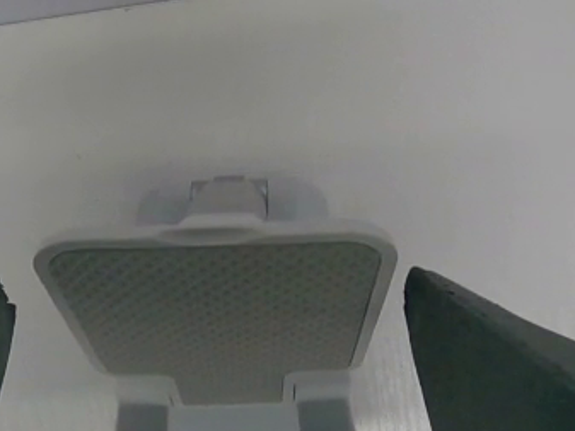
- Looking at this photo, is the point at (470,414) or the point at (538,425) farther from where the picture was taken?
- the point at (470,414)
- How far back from the lens is the point at (14,229)? Answer in cm.
- 23.0 cm
- Need depth of the point at (383,57) from the camera. Answer in cm.
- 24.2 cm
